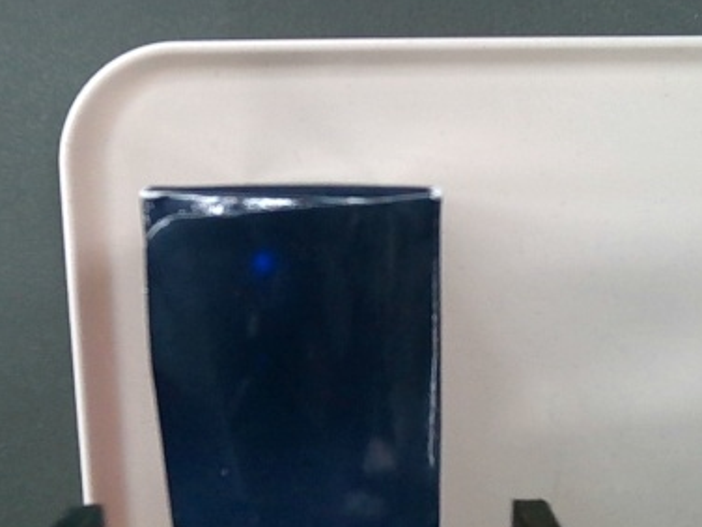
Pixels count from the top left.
The additional distance from the camera to point 428,17, beyond point 314,398, is 0.060 m.
The Euclidean distance from point 587,258 to point 66,228 measures 0.158 m.
The distance from the camera to point 66,228 is 0.212 m.
Seen from the camera, point 587,258 lies at a depth of 0.227 m.
